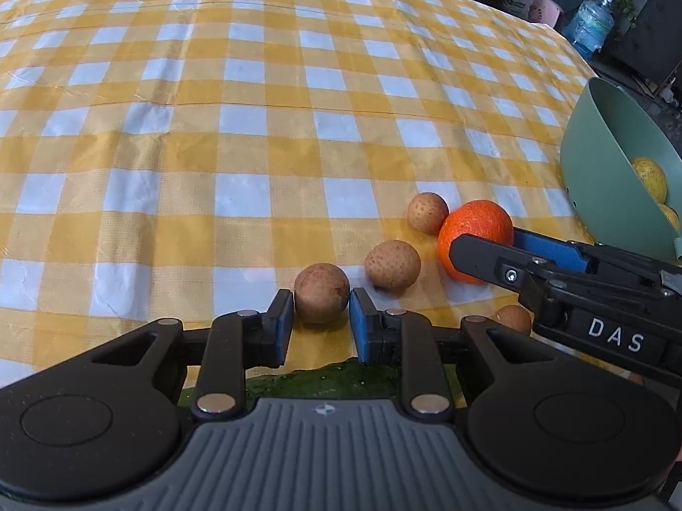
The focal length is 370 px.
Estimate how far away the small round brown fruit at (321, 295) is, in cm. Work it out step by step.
Real size: about 2.5 cm
Opposite edges: (321, 263), (321, 323)
Size in pixels = 323 - 263 = 60 px
Depth = focal length * real size / size in pixels = 370 * 2.5 / 60 = 15.4 cm
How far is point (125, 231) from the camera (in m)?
0.168
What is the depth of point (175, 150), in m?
0.202
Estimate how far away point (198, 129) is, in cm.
21.5
